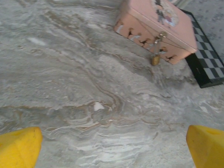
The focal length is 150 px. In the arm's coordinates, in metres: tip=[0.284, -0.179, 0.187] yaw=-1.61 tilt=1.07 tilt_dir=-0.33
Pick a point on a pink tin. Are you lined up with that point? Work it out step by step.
Pink tin: pixel (146, 13)
Going straight down, the gripper lands at: (61, 153)
Offset right in the image ≈ 0.138 m
Offset up in the image ≈ 0.324 m
Image right, in the arm's axes = (cos(yaw), sin(yaw)) = (cos(-1.61), sin(-1.61)) = (-0.039, -0.999)
Image up, in the arm's axes = (-sin(yaw), cos(yaw)) = (0.999, -0.039)
Move = offset right × image right + offset up × image up = 0.138 × (-0.039, -0.999) + 0.324 × (0.999, -0.039) = (0.318, -0.150) m
New position = tip + move = (0.284, -0.179) + (0.318, -0.150) = (0.602, -0.329) m
Distance to move = √(0.318² + (-0.150)²) = 0.352 m
Lined up (within 0.02 m)? 0.352 ≥ 0.02, so no
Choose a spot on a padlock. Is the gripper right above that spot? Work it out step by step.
Padlock: pixel (155, 60)
Going straight down, the gripper lands at: (61, 153)
Offset right in the image ≈ 0.215 m
Offset up in the image ≈ 0.248 m
Image right, in the arm's axes = (cos(yaw), sin(yaw)) = (cos(-1.61), sin(-1.61)) = (-0.039, -0.999)
Image up, in the arm's axes = (-sin(yaw), cos(yaw)) = (0.999, -0.039)
Move = offset right × image right + offset up × image up = 0.215 × (-0.039, -0.999) + 0.248 × (0.999, -0.039) = (0.239, -0.224) m
New position = tip + move = (0.284, -0.179) + (0.239, -0.224) = (0.523, -0.403) m
Distance to move = √(0.239² + (-0.224)²) = 0.328 m
Lined up (within 0.02 m)? 0.328 ≥ 0.02, so no
